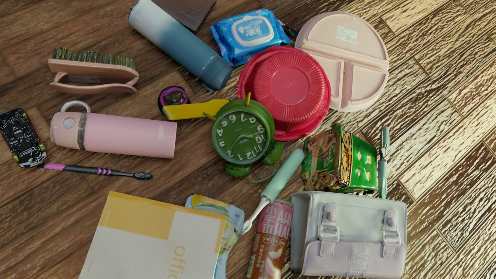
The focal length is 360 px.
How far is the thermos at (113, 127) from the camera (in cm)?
61.1
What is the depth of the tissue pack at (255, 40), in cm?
73.5
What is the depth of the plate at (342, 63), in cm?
76.8
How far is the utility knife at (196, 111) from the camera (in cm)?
66.0
